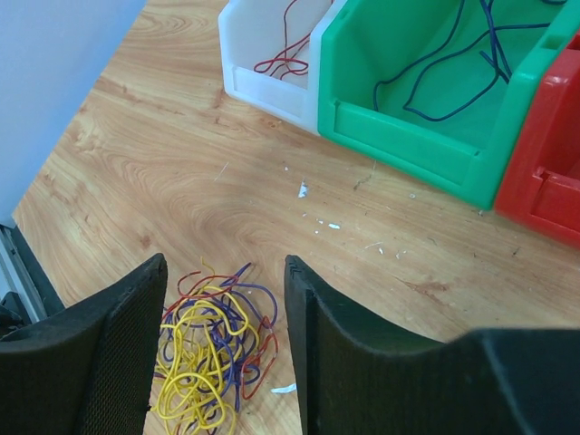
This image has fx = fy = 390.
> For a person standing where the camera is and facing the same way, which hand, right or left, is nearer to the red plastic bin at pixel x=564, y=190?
right
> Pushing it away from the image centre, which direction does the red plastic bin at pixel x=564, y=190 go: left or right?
right
